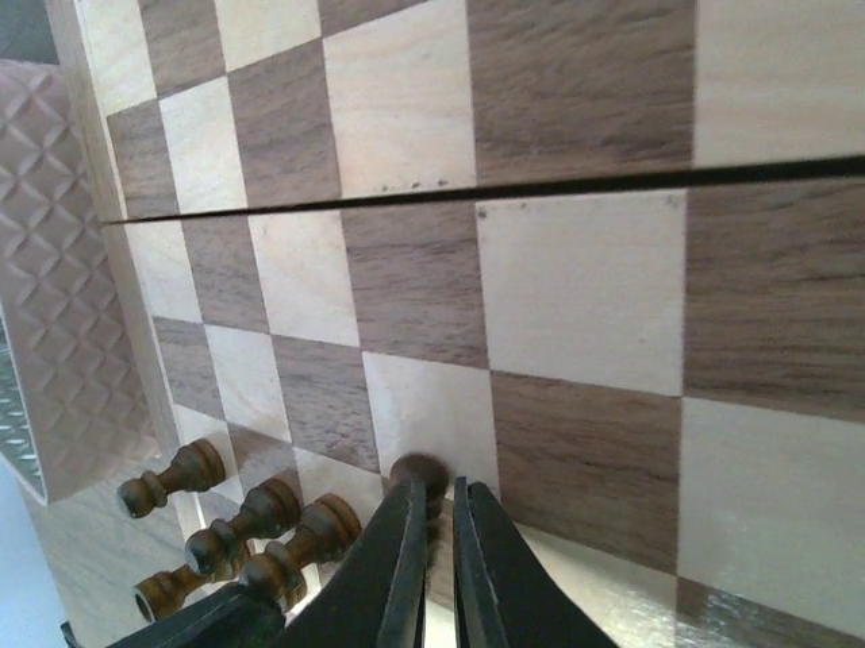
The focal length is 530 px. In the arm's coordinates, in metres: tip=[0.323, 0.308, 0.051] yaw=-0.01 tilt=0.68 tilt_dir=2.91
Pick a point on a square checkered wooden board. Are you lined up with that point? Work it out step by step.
Square checkered wooden board: at (638, 361)
Going straight down, the gripper lands at: (467, 491)
Gap right in the picture ≈ 0.029 m
Gap up in the picture ≈ 0.034 m
Picture right, in the arm's axes = (cos(yaw), sin(yaw)) = (cos(-0.01), sin(-0.01)) = (1.000, -0.010)
Picture up, in the arm's axes = (-sin(yaw), cos(yaw)) = (0.010, 1.000)
Move = gap right · picture right + gap up · picture up = 0.029 · (1.000, -0.010) + 0.034 · (0.010, 1.000) = (0.029, 0.034) m
Goal = tip + move = (0.323, 0.308) + (0.029, 0.034) = (0.352, 0.342) m
Length of the move = √(0.029² + 0.034²) = 0.045 m
Lined up (within 0.02 m)? 0.045 ≥ 0.02, so no
